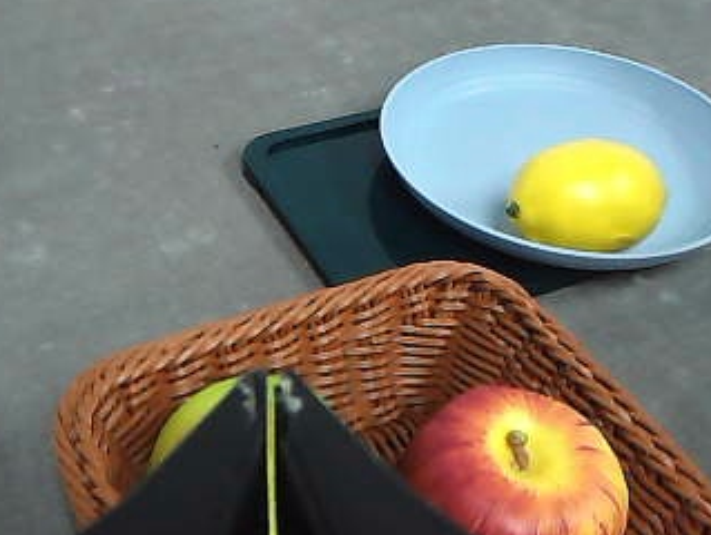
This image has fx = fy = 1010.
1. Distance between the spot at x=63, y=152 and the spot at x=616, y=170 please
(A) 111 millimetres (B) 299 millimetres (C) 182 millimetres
B
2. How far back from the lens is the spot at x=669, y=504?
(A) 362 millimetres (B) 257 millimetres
A
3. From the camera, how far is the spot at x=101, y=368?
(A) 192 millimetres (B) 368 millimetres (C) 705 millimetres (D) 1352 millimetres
B
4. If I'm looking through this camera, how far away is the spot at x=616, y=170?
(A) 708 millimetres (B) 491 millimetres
B
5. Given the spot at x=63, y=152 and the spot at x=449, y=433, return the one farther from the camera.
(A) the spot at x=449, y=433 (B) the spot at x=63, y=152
B
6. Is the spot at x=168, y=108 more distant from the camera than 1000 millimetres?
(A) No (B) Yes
A
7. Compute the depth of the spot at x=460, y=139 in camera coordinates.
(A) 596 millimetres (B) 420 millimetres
A
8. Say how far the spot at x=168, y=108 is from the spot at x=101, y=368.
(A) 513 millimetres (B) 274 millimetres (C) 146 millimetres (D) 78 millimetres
B
